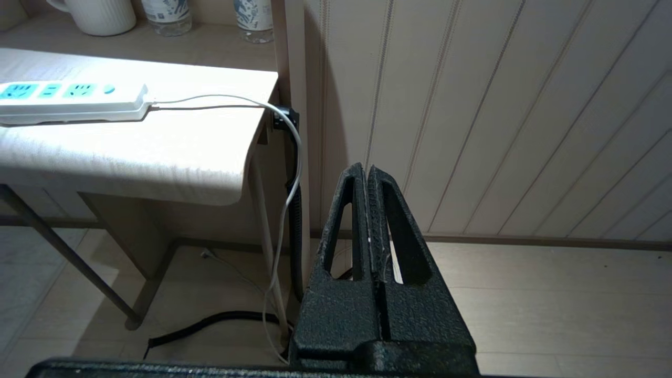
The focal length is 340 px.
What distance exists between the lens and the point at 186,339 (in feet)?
3.11

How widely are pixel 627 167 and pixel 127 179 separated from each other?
3.976 feet

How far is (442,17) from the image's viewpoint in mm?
655

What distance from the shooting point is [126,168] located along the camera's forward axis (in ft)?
1.26

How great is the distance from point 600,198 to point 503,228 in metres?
0.30

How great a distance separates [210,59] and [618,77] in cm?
85.4

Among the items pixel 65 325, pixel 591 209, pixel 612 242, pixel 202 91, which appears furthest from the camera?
pixel 612 242

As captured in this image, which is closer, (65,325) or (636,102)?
(636,102)

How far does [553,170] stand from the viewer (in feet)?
3.19

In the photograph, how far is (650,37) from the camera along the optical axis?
2.260ft

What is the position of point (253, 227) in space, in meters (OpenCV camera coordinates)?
(-0.275, 0.123, 1.096)

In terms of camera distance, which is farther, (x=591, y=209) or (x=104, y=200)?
(x=591, y=209)

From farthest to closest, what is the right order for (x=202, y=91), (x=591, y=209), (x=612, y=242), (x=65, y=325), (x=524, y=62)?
1. (x=612, y=242)
2. (x=591, y=209)
3. (x=65, y=325)
4. (x=524, y=62)
5. (x=202, y=91)

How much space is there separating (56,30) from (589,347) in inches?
59.04

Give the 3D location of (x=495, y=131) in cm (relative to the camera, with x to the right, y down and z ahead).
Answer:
(39.9, -14.7, 86.3)

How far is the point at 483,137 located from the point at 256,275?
2.603 feet

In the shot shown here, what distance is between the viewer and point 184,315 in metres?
0.99

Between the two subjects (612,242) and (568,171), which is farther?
(612,242)

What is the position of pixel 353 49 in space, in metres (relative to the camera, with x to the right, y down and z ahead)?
(0.030, -0.290, 0.701)

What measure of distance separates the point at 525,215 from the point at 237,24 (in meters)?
1.03

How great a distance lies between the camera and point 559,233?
1210mm

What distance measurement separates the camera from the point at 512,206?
109.0cm

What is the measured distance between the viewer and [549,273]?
1.16 m
